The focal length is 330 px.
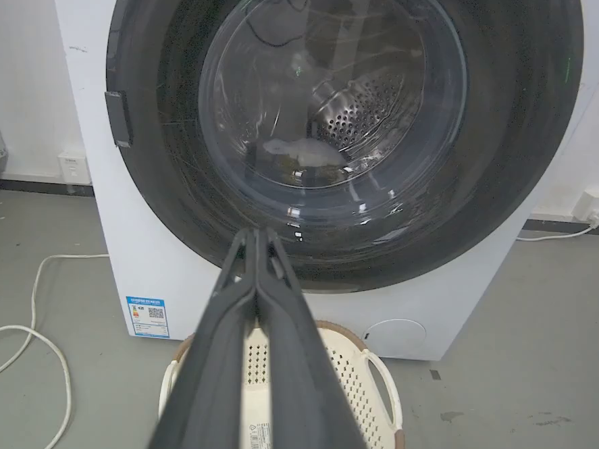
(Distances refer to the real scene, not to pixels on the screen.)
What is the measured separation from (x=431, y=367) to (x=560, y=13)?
0.623 m

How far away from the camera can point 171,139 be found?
38.3cm

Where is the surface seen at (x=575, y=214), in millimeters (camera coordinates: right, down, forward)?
(904, -33, 1158)

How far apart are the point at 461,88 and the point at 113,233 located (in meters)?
0.502

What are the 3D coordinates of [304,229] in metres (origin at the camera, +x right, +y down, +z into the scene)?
(0.006, 0.008, 0.467)

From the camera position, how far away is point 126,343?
2.076 feet

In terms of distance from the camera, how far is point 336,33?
0.372 meters

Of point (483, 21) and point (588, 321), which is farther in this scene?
point (588, 321)

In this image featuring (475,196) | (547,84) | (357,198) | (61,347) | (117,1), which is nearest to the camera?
(117,1)

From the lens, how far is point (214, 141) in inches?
16.62

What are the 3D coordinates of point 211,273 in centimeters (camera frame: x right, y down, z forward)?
(-14.3, 8.1, 52.6)

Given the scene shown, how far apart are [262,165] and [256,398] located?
1.307 feet

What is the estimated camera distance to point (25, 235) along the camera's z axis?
861 mm

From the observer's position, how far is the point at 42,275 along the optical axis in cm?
74.7

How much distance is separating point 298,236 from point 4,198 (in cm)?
114.5

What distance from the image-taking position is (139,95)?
346 mm

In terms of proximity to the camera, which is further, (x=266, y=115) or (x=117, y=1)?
(x=266, y=115)

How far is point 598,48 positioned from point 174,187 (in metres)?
0.502

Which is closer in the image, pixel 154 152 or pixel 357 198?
pixel 154 152

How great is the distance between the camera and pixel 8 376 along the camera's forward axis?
21.24 inches

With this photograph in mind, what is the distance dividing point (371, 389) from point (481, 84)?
422 millimetres

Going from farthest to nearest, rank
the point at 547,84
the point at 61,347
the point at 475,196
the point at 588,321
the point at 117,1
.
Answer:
the point at 588,321 → the point at 61,347 → the point at 475,196 → the point at 547,84 → the point at 117,1

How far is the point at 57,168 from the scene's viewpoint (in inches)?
39.26
